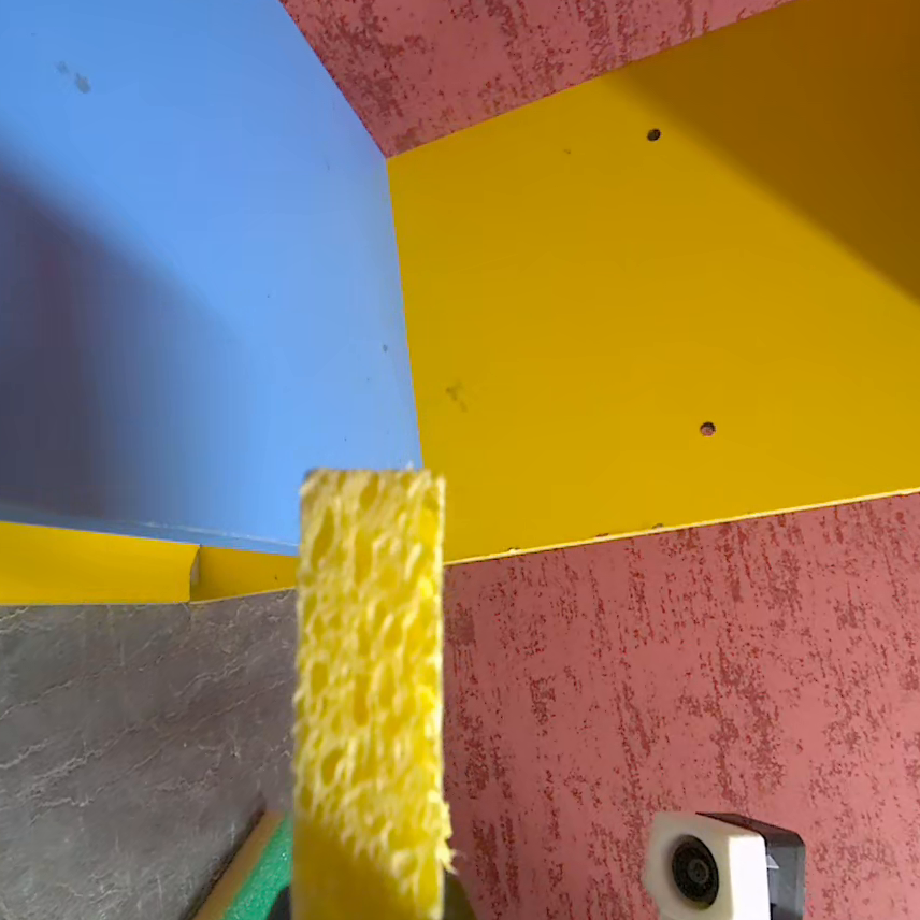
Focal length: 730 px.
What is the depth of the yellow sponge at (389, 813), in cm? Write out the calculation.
Real size ≈ 1.5 cm
Edges: (295, 813), (447, 813)
Size in pixels = 447 - 295 = 152 px
Depth = focal length · real size / size in pixels = 730 · 1.5 / 152 = 7.2 cm
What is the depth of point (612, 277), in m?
0.32
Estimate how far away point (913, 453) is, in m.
0.28
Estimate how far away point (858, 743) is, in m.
0.63
